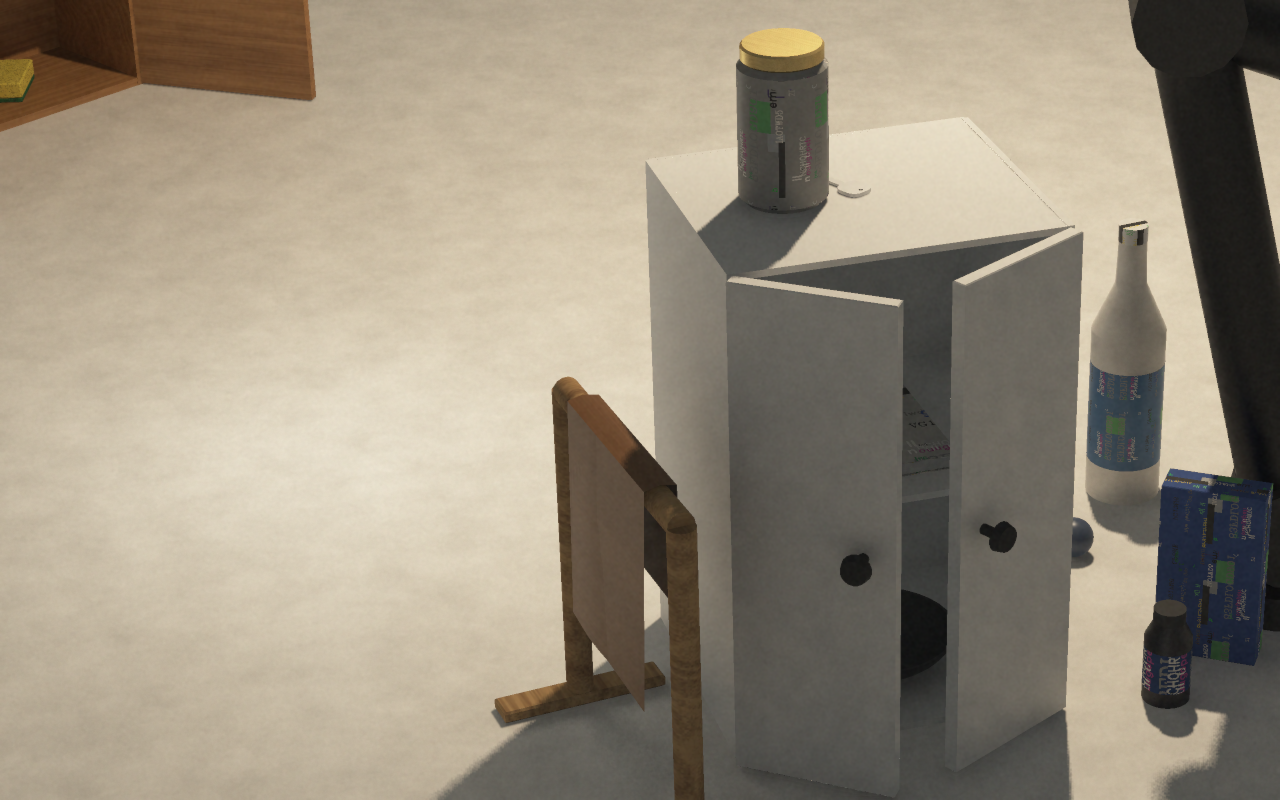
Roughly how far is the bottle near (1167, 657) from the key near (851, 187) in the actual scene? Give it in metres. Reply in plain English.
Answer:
The key near (851, 187) lies at a distance from the bottle near (1167, 657) of about 0.53 meters.
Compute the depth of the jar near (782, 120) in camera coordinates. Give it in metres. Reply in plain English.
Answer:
The camera is separated from the jar near (782, 120) by 2.61 meters.
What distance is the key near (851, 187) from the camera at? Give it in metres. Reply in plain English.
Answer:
The camera sees the key near (851, 187) at a depth of 2.69 meters.
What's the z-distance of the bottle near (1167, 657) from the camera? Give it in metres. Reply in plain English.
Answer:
The bottle near (1167, 657) lies at roughly 2.79 meters from the camera.
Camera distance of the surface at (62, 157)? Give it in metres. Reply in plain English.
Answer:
From the look of it, the surface at (62, 157) is 4.10 meters from the camera.
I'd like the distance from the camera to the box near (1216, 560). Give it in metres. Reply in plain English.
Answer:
In camera coordinates, the box near (1216, 560) has a depth of 2.84 meters.
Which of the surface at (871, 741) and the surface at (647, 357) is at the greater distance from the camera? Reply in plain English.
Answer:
Of the surface at (871, 741) and the surface at (647, 357), the camera is farther from the surface at (647, 357).
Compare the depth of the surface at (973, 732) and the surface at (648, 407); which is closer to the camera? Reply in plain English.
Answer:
Between the surface at (973, 732) and the surface at (648, 407), the one closer to the camera is the surface at (973, 732).
